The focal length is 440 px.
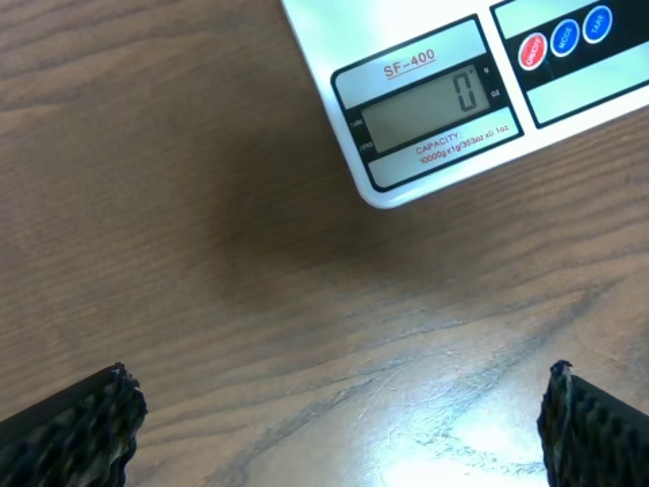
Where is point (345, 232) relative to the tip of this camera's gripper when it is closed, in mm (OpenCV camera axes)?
(6, -39, 107)

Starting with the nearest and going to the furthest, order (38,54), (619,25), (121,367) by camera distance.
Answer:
(619,25) → (121,367) → (38,54)

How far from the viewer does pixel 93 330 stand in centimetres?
21.4

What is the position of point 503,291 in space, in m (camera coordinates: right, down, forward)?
(0.080, 0.021, 0.191)

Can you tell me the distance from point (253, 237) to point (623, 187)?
0.17 meters

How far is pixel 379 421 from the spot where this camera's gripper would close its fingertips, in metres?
0.11

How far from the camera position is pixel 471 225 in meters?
0.20

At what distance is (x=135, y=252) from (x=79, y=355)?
0.184 feet

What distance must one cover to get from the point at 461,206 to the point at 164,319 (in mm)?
148

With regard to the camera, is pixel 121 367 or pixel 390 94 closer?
pixel 390 94

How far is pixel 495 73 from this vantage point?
0.18m

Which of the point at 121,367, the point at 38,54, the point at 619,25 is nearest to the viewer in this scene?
the point at 619,25

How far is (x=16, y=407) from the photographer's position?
8.50 inches

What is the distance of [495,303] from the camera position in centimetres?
19.1

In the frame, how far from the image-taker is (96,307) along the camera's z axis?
21.5 centimetres

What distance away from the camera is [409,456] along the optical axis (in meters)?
0.19

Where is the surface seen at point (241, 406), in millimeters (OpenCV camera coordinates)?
(-38, 74, 202)

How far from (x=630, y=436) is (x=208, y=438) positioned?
17.9cm

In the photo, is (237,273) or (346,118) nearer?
(346,118)

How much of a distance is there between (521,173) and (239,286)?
0.453 feet

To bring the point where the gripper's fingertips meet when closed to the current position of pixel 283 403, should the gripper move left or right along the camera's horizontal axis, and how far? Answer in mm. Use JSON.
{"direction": "left", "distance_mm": 22}

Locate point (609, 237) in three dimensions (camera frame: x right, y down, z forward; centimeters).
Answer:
(12.6, -0.3, 18.7)

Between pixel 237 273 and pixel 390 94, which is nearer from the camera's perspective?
pixel 390 94

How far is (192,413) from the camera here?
0.20 m

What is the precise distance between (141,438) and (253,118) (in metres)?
0.16

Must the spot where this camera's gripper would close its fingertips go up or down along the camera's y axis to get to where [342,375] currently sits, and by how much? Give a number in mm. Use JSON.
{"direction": "down", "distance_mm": 25}

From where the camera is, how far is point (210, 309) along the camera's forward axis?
0.21 meters
